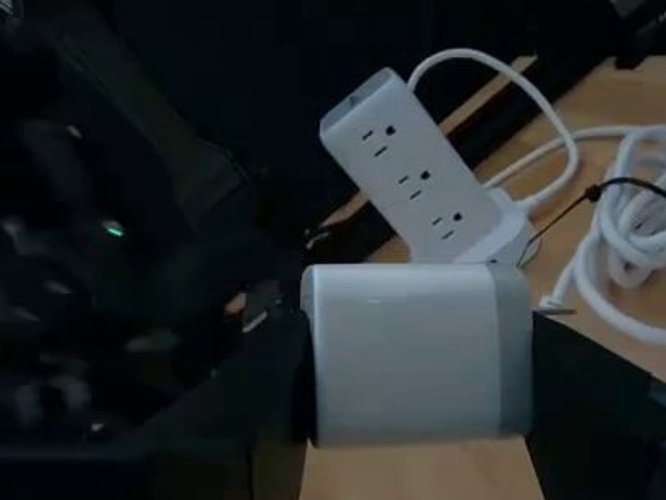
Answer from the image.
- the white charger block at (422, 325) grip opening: 37 mm
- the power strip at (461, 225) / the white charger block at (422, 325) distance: 259 mm
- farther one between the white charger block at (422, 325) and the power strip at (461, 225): the power strip
